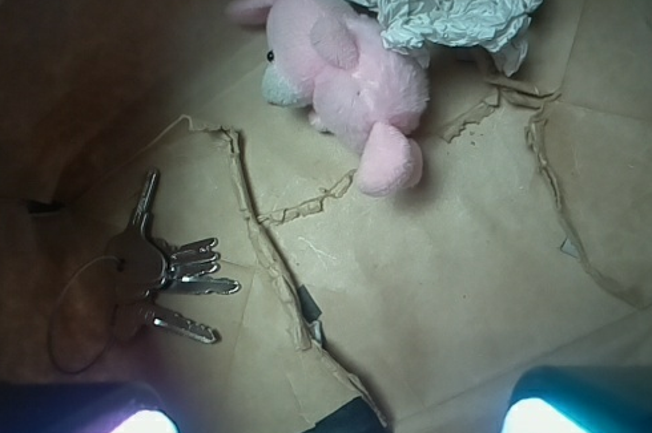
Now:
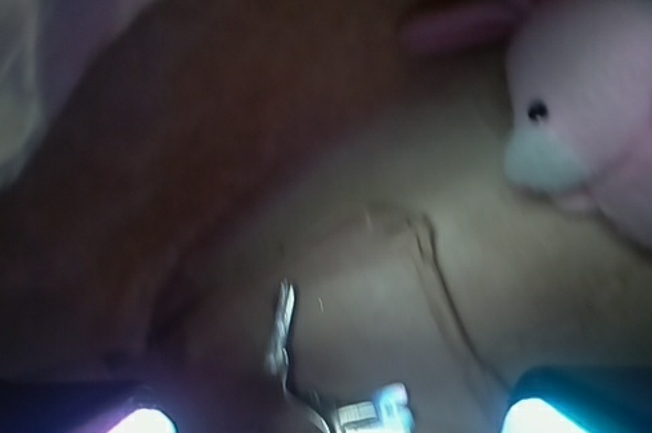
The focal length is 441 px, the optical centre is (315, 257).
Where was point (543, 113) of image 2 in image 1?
[272, 56]
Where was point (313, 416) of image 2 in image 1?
[159, 256]
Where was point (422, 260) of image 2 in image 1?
[232, 155]
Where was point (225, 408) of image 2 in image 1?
[107, 250]
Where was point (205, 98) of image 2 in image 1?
[97, 36]
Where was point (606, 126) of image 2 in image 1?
[297, 64]
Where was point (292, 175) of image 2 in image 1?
[162, 96]
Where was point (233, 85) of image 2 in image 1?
[116, 30]
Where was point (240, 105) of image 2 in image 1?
[122, 43]
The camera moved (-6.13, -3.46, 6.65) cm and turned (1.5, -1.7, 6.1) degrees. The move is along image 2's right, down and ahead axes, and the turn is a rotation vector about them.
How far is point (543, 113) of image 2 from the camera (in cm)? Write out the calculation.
Same point in image 1: (272, 56)
Lens distortion: too large to triangulate
Depth ~ 8.2 cm
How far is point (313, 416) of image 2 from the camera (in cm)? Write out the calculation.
Same point in image 1: (159, 256)
Lens distortion: small
With the camera's turn undone = (159, 256) rotated by (-1.5, 1.7, -6.1) degrees = (175, 283)
Parallax in x = 175 - 313 = -138 px
Pixels from centre = 175 - 315 = -140 px
Depth = (focal length * move right - pixels from centre * move ahead) / parallax = (441 * (-6.13) - (-140) * 6.65) / (-138) = (-2703.33 - (-931)) / (-138) = -1772.33 / (-138) = 12.8 cm
